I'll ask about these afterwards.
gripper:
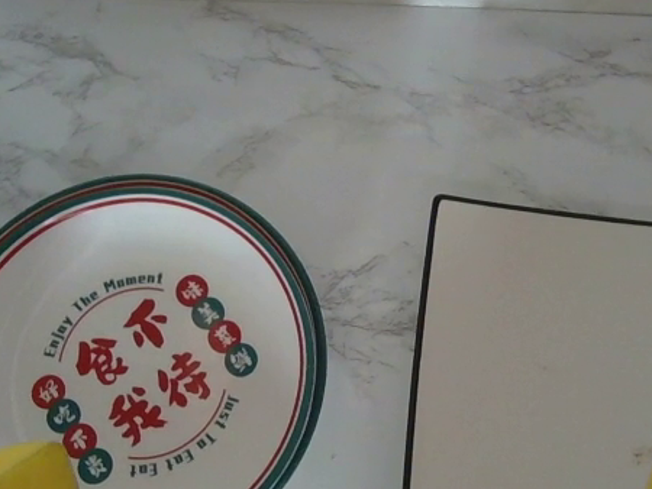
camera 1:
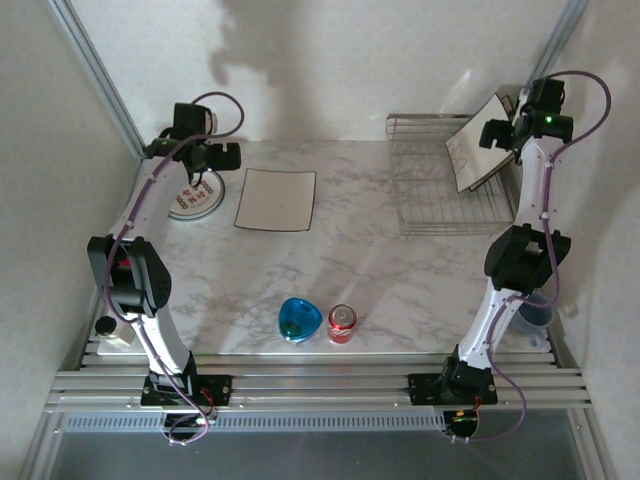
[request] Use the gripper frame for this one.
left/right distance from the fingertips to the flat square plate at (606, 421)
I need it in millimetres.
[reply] 132 to the right
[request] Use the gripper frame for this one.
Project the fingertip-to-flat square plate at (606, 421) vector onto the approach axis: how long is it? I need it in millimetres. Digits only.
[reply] 168
